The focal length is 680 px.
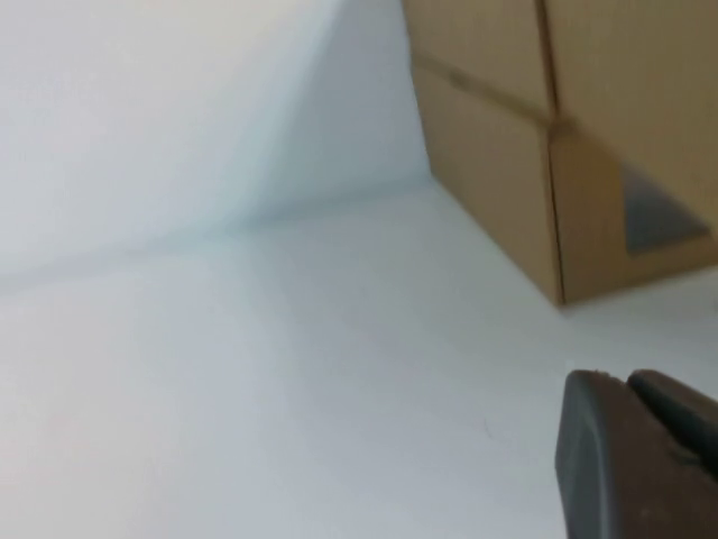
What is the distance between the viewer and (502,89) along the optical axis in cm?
46.9

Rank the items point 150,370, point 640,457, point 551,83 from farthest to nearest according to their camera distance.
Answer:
point 150,370, point 551,83, point 640,457

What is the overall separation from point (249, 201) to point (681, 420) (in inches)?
26.83

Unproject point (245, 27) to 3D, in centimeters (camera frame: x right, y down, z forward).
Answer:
(-11.3, -24.0, 66.4)

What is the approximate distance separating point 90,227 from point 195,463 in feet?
1.27

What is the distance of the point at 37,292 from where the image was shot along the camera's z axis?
2.627 ft

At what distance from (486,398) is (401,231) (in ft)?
0.95

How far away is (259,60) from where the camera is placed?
679mm

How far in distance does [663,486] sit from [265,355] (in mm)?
483

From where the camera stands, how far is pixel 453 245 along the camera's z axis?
63.5cm

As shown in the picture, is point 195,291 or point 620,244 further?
point 195,291

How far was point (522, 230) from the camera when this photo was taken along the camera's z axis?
0.51m

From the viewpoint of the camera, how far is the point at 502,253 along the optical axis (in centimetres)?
59.5

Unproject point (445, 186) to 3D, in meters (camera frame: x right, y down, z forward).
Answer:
(0.087, -0.093, 0.709)

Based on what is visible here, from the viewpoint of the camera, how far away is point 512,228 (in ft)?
1.74

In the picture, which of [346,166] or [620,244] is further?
[346,166]

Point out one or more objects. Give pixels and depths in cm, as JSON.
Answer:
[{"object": "box", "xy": [516, 135], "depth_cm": 46.1}]

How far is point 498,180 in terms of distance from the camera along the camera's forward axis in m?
0.53
